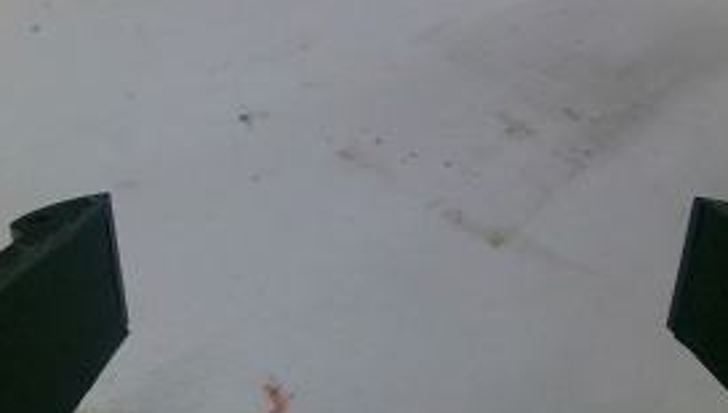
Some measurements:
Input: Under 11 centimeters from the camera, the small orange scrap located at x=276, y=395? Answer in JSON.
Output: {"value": false}
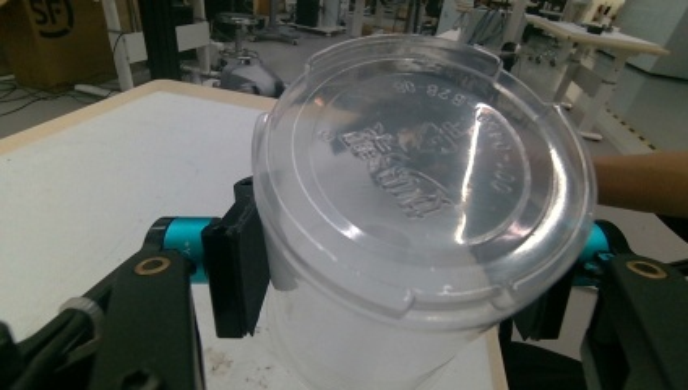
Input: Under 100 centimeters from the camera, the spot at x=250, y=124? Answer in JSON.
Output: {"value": true}
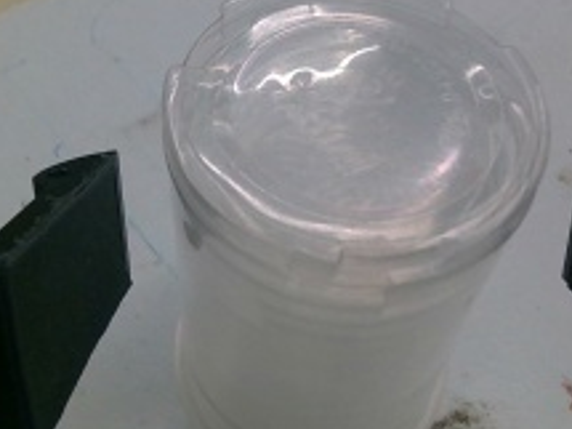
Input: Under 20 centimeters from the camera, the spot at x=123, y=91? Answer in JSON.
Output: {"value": false}
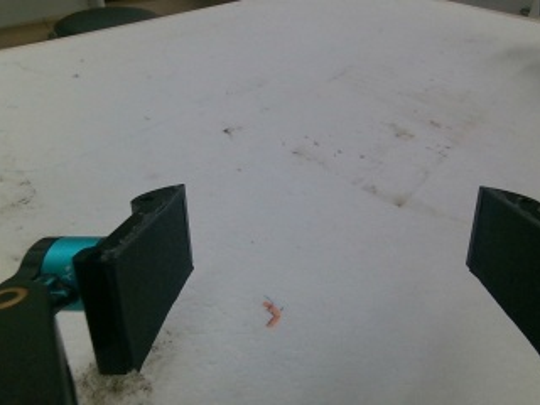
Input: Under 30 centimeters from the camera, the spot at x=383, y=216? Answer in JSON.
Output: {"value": true}
